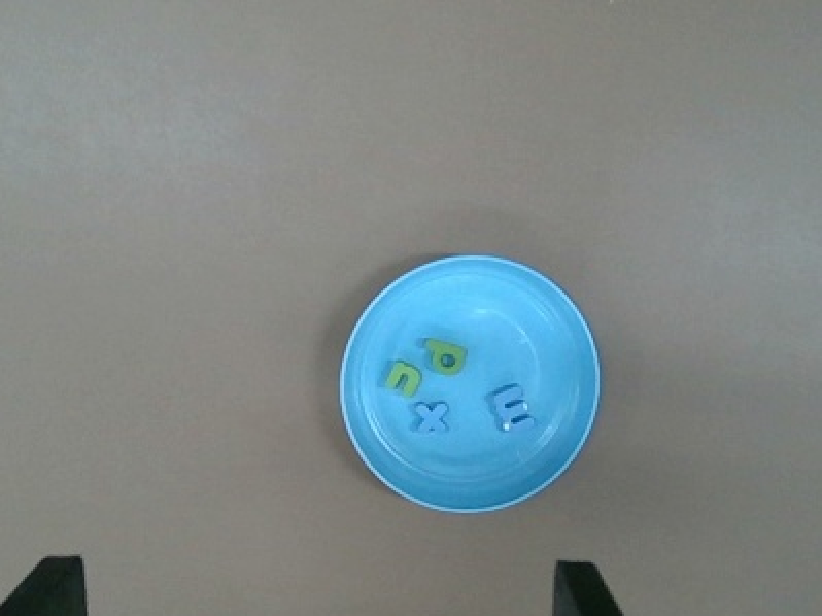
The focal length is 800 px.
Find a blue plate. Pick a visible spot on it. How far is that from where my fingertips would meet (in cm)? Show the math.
Where the fingertips would meet: pixel (319, 607), depth ≈ 16.4 cm
Blue plate: pixel (470, 378), depth ≈ 63.0 cm
Ahead = object depth − fingertip depth = 63.0 − 16.4 = 46.6 cm
Right of the fingertips ≈ 9.0 cm
Down from the fingertips ≈ -0.5 cm
Total distance = √(ahead² + right² + down²) = √(46.6² + 9.0² + (-0.5)²) = 47.5 cm
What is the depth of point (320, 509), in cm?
64.0
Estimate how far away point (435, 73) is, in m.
0.61
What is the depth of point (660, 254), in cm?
63.4
